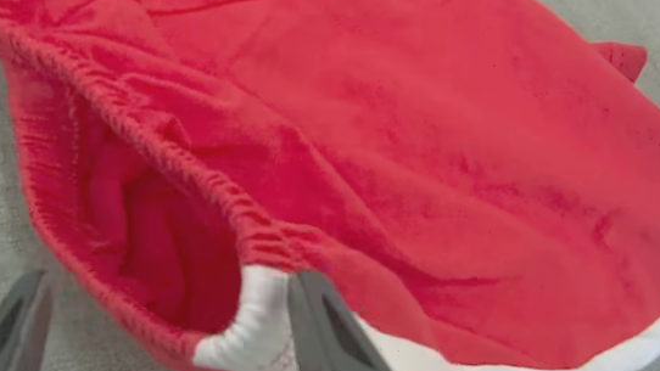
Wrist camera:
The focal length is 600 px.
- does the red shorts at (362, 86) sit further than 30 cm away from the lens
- No
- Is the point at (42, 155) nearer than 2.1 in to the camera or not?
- No
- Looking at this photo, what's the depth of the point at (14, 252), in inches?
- 4.9 in from the camera.
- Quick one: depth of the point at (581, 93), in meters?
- Its depth is about 0.259 m.
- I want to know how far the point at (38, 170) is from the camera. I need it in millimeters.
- Around 129 mm.
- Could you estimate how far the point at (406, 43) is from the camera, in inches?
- The camera is 8.8 in from the point at (406, 43).
